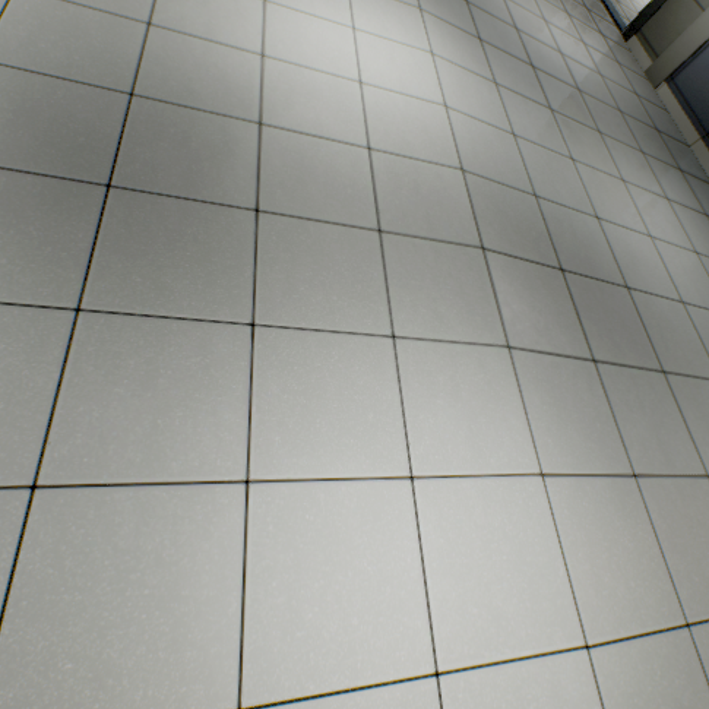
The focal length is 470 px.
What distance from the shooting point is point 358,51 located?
247cm

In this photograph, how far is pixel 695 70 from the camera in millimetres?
4156

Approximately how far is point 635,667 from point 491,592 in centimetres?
53

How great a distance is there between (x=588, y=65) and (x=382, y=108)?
2864mm

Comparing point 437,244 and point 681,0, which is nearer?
point 437,244

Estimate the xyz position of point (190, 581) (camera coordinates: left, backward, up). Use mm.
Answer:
(399, -1210, -549)

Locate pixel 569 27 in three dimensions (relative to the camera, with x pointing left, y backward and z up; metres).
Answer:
(-2.07, -4.19, 3.15)

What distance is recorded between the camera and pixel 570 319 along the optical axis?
2131 mm

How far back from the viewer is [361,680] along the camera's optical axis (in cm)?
123

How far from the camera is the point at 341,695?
1208 millimetres

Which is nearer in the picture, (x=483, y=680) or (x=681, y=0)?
(x=483, y=680)

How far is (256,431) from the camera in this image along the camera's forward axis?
1413 millimetres

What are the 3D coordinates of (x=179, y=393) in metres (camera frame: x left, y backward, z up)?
(0.51, -1.39, -0.11)

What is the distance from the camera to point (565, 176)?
2755 millimetres

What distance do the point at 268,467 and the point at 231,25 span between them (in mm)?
2150

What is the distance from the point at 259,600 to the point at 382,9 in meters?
3.19

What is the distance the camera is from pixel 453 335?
1.81 meters

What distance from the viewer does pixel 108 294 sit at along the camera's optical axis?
1.45 meters

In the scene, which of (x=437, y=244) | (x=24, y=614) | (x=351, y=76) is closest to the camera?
(x=24, y=614)

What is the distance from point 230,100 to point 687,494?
8.44 ft

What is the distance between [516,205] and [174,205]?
1.67 meters

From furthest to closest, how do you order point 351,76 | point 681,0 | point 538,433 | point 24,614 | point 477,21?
point 681,0
point 477,21
point 351,76
point 538,433
point 24,614
